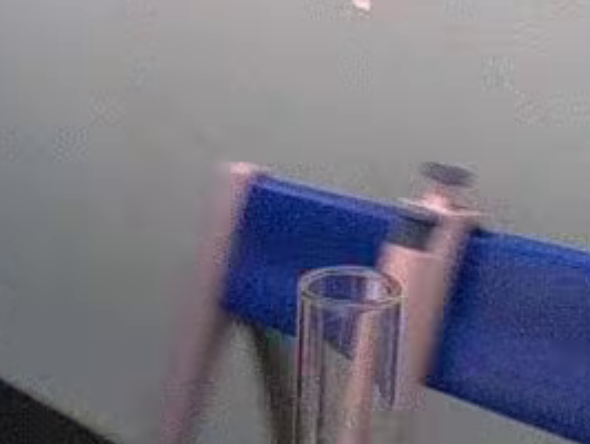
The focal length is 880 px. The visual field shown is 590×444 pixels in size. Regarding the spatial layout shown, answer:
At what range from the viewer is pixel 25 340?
0.783 meters

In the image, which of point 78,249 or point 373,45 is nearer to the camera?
point 373,45

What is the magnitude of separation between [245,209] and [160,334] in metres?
0.259

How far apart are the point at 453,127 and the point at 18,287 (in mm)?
462

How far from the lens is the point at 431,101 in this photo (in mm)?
484

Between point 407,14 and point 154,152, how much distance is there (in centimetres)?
23.6

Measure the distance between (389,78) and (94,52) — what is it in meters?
0.271

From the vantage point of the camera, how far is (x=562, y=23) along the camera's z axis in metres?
0.429

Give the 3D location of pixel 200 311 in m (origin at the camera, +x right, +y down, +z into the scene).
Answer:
(-0.046, 0.044, 0.431)

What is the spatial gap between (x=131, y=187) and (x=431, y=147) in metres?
0.264

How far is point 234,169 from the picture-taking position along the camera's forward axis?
0.439 meters

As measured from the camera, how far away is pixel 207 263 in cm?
43.3

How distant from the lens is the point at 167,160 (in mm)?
633

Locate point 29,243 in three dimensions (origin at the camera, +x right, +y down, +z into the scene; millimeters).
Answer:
(-229, 18, 758)

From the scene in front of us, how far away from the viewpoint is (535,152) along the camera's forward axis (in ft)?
1.474

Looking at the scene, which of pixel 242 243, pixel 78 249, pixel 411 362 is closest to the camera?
pixel 411 362

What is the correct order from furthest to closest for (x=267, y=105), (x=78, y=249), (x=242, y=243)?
(x=78, y=249)
(x=267, y=105)
(x=242, y=243)

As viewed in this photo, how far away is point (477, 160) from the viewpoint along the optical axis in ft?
1.546

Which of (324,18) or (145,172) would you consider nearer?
(324,18)

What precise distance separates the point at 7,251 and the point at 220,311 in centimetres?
41.3

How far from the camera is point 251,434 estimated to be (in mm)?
613

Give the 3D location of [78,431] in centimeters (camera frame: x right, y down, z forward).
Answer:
(-17.8, 17.3, 72.4)

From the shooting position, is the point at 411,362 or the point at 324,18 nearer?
the point at 411,362
